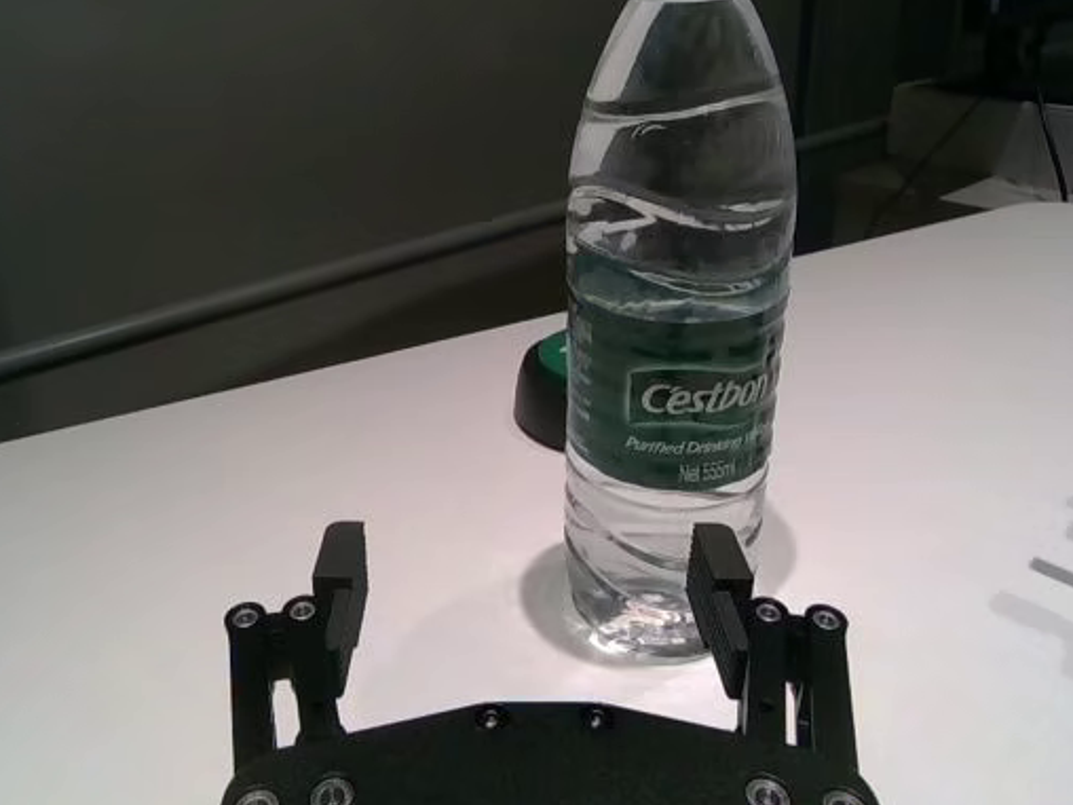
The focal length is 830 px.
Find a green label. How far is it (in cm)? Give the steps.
Pixel: (672, 398)
Edges: (570, 392), (773, 397)
Span in the image = √((773 − 570)² + (397 − 392)²) = 203 px
Actual span ≈ 5.9 cm
Distance = focal length × actual span ÷ span in the image = 830 × 5.9 ÷ 203 = 24.1 cm
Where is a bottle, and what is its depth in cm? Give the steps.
Pixel: (683, 206)
Edges: (570, 257), (787, 270)
Span in the image = √((787 − 570)² + (270 − 257)²) = 217 px
Actual span ≈ 6.0 cm
Distance = focal length × actual span ÷ span in the image = 830 × 6.0 ÷ 217 = 22.9 cm
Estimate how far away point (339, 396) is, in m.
0.452
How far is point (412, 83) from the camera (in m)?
0.948
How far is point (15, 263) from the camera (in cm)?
79.7
